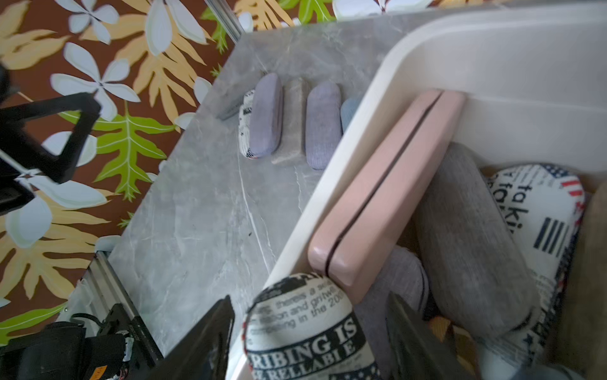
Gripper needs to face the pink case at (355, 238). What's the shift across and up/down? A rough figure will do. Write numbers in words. right three centimetres and up one centimetre
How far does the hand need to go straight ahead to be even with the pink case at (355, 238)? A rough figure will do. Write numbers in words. three centimetres
